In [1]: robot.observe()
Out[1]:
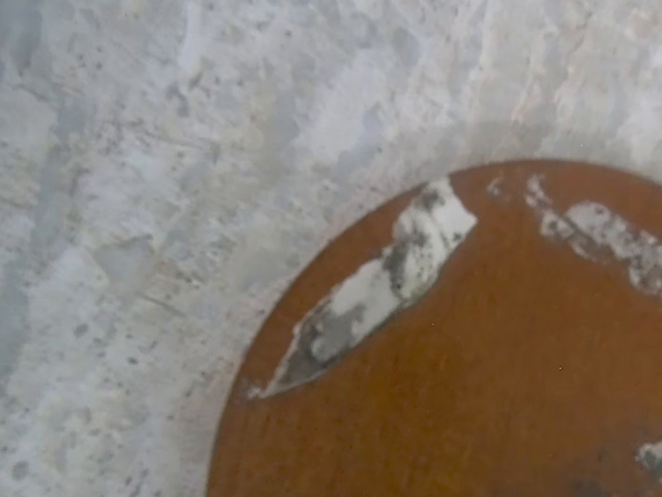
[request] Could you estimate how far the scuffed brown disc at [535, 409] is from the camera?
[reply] 90 millimetres.
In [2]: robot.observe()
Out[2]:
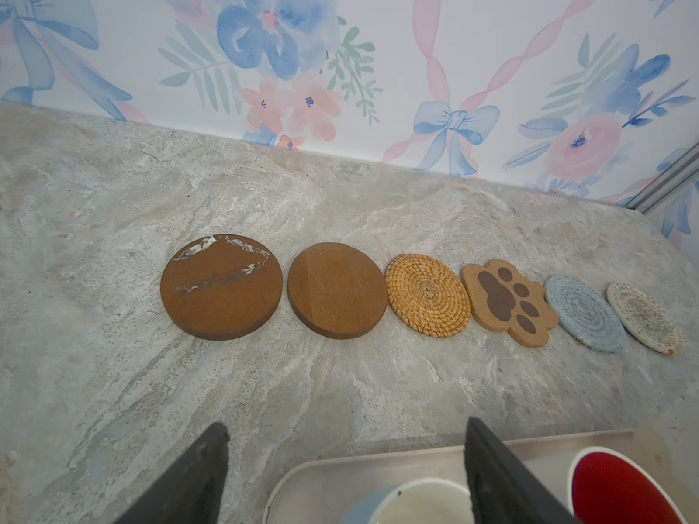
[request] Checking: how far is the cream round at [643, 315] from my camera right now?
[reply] 422 millimetres.
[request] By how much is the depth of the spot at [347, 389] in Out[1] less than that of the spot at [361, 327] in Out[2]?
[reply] 193 millimetres.
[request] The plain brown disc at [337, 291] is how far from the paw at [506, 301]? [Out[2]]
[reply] 215 millimetres.
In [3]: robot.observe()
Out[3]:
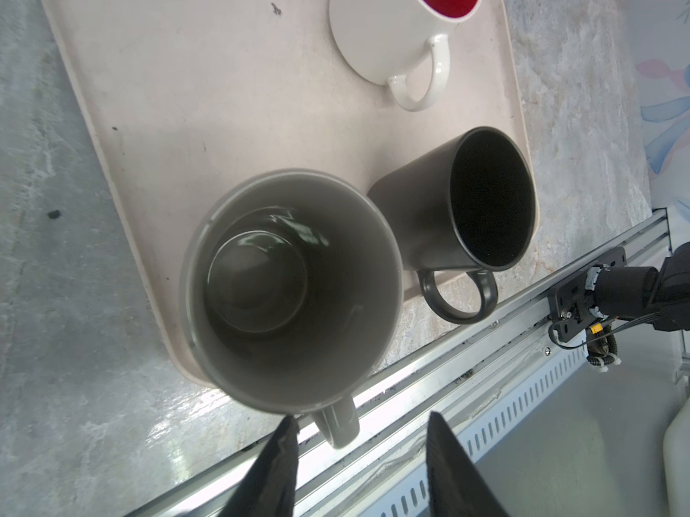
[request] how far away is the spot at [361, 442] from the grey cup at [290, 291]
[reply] 139 millimetres.
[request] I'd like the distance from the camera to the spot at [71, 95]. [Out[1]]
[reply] 121 millimetres.
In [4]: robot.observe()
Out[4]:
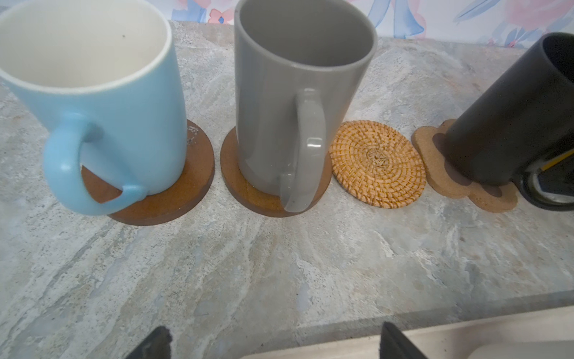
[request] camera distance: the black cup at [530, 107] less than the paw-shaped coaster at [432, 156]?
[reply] Yes.
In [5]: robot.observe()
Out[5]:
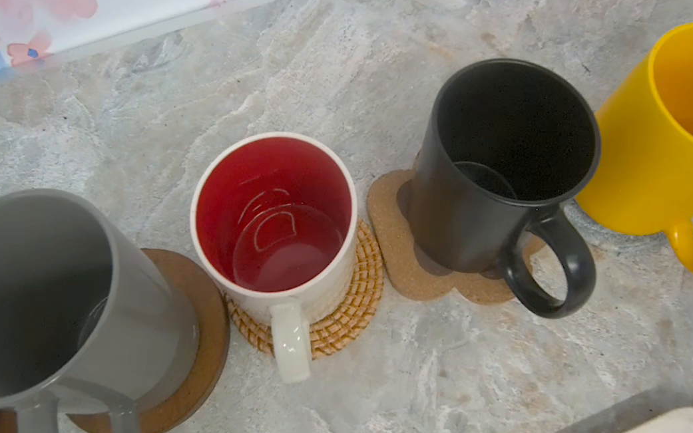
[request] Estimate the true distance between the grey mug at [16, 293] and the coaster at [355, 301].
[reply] 182 millimetres.
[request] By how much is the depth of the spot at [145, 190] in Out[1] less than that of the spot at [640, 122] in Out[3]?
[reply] 367 millimetres.
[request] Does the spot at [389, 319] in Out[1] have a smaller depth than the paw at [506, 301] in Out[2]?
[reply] Yes.
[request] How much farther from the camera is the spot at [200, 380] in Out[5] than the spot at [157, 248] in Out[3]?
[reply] 82 millimetres.
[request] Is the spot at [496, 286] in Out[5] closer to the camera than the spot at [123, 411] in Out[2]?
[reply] No.
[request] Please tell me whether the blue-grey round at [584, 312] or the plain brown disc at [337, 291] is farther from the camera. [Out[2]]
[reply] The blue-grey round.
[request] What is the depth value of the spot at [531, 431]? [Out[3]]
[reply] 339 millimetres.
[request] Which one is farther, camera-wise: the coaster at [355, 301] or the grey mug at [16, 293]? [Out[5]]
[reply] The coaster.
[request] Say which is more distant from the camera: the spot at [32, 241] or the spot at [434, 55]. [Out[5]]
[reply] The spot at [434, 55].
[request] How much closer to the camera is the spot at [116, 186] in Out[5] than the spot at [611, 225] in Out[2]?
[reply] 250 millimetres.
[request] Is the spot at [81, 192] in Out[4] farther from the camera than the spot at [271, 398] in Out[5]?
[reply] No.
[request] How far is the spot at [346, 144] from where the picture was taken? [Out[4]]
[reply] 271 millimetres.
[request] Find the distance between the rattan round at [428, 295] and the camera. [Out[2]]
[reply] 342 millimetres.
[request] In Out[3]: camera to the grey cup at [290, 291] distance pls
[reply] 203 millimetres.
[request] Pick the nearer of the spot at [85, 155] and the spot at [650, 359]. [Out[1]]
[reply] The spot at [650, 359].
